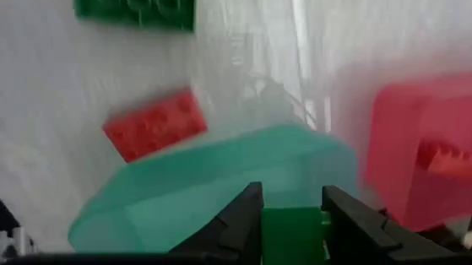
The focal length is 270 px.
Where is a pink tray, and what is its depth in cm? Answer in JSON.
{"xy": [439, 139], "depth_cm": 29.4}
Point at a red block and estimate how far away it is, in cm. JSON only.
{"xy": [447, 159], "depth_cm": 27.2}
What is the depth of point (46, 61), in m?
0.175
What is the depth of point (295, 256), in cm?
7.8
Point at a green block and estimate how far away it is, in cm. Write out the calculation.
Location: (291, 250)
Edges: (263, 254), (324, 253)
Apparent size = √((324 - 263)² + (254 - 253)²) = 61 px
True size ≈ 1.8 cm
Distance from the camera = focal length · true size / apparent size = 270 · 1.8 / 61 = 8.0 cm
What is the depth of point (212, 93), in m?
0.212
